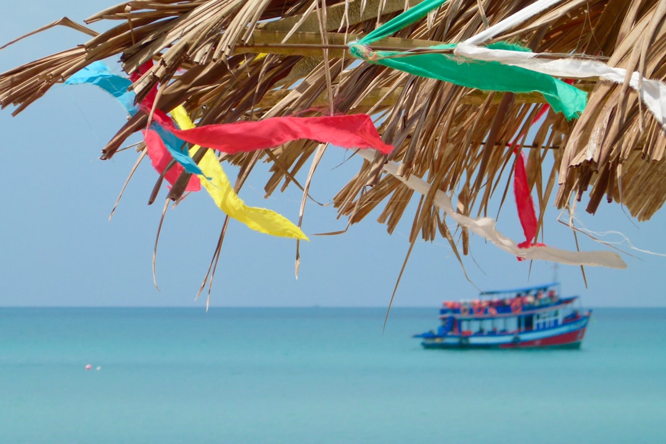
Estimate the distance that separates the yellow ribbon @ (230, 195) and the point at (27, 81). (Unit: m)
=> 0.38 metres
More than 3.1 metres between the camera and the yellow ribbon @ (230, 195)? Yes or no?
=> no
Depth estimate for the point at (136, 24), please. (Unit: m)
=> 1.85 metres
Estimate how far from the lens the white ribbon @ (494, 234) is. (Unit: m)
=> 1.94 metres
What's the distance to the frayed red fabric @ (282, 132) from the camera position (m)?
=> 1.83 metres
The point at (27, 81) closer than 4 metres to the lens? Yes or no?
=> yes
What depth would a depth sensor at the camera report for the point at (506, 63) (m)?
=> 1.76 metres
